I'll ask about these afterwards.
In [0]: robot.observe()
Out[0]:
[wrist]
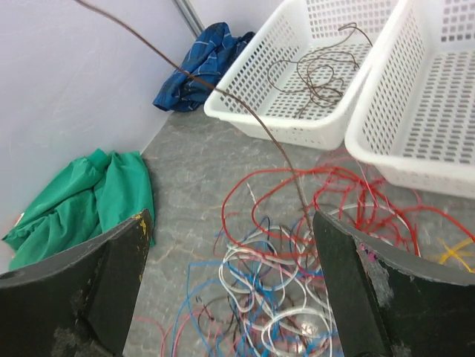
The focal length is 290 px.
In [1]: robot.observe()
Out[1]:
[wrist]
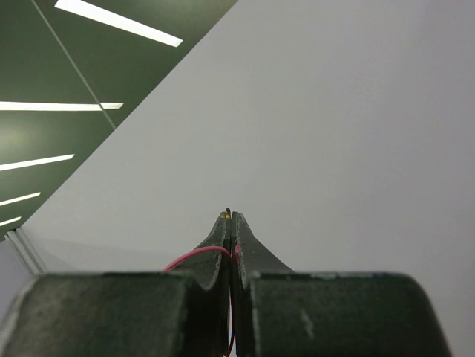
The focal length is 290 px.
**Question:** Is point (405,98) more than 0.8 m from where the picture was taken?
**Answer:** No.

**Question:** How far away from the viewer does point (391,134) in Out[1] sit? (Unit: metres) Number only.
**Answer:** 0.397

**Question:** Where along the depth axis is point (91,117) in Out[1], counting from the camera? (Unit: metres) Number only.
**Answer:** 2.859

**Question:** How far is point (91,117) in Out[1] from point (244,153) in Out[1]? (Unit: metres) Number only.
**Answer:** 2.835

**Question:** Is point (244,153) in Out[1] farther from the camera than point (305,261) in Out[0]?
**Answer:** Yes.

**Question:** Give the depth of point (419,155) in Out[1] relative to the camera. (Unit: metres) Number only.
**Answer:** 0.388

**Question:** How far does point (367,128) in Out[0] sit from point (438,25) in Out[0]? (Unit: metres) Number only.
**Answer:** 0.262

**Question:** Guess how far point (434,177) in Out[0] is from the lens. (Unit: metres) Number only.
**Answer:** 0.298

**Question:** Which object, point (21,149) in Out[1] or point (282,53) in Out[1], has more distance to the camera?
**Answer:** point (21,149) in Out[1]

